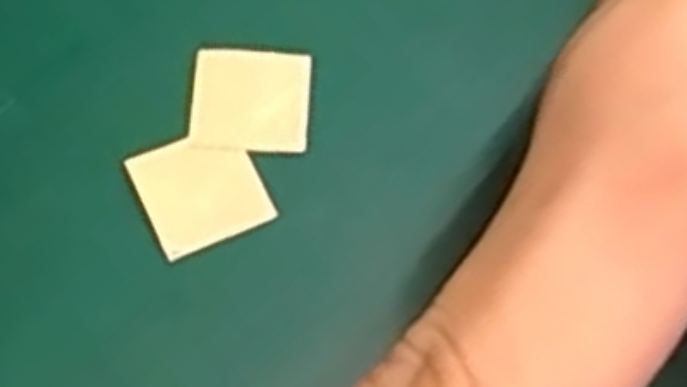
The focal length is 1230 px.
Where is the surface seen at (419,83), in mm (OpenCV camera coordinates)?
(10, -15, 167)

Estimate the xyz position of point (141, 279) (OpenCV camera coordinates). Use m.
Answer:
(-0.025, 0.011, 0.153)

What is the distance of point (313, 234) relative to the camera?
158 mm

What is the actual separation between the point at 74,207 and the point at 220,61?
0.029 meters

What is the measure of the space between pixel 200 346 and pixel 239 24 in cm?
4.7

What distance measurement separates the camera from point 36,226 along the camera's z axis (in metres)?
0.155

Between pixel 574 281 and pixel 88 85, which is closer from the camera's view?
pixel 574 281

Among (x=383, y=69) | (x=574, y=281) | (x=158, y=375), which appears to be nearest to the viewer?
(x=574, y=281)

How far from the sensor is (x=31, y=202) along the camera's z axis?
15.6 cm

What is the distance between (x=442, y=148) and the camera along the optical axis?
0.535 ft

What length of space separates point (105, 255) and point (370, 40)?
0.048 metres

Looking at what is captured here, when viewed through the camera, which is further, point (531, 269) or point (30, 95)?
point (30, 95)

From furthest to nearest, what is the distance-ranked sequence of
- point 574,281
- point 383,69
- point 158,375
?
point 383,69 > point 158,375 > point 574,281

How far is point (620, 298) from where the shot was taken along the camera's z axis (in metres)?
0.110

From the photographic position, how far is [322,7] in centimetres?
17.3

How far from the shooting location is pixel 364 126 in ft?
0.538

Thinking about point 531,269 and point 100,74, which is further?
point 100,74

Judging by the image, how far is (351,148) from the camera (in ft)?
0.533

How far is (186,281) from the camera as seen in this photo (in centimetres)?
15.3

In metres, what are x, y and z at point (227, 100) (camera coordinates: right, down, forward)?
(-0.016, -0.012, 0.164)

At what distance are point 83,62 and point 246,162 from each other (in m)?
0.027

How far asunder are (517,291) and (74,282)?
0.063 metres
